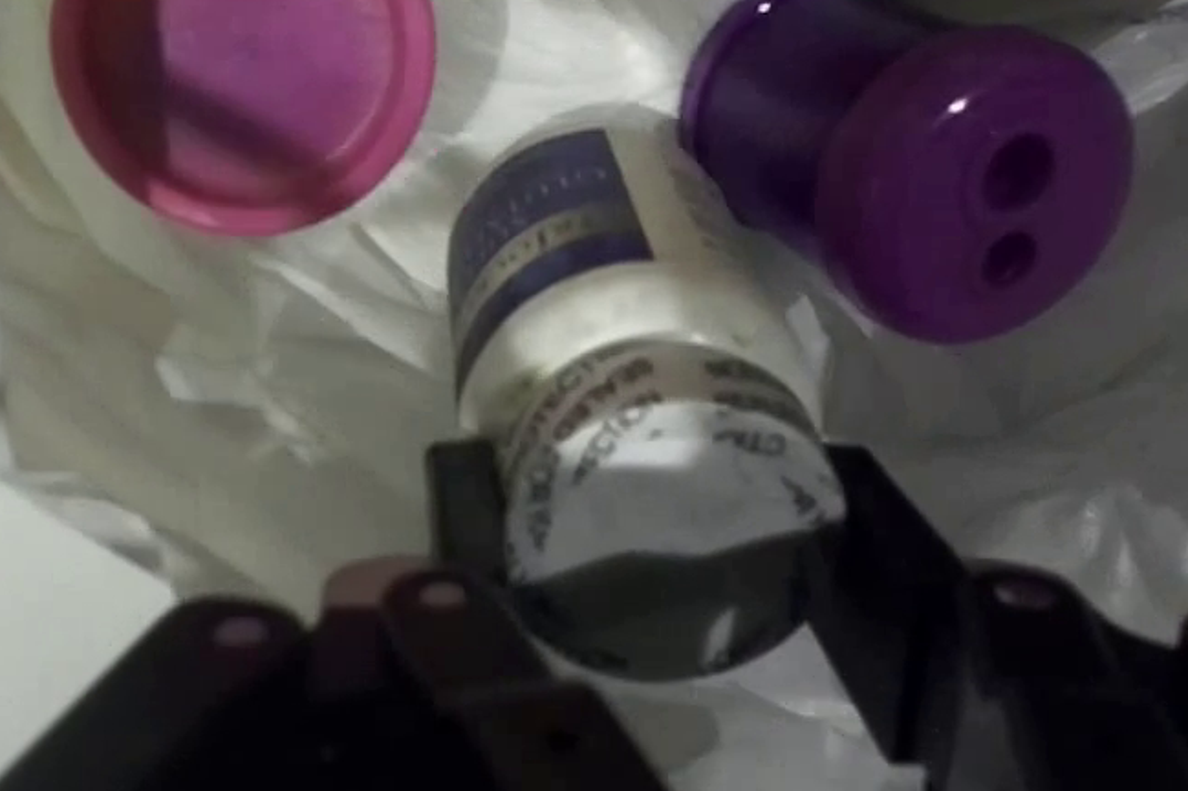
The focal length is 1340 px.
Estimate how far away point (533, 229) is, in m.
0.178
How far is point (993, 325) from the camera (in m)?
0.198
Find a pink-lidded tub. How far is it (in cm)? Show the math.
Location: (244, 41)
Edge pixels: (52, 42), (434, 42)
Apparent size = 434 − 52 = 382 px
Physical size ≈ 5.0 cm
Depth = focal length × physical size / apparent size = 1340 × 5.0 / 382 = 17.5 cm
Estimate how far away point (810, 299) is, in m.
0.246
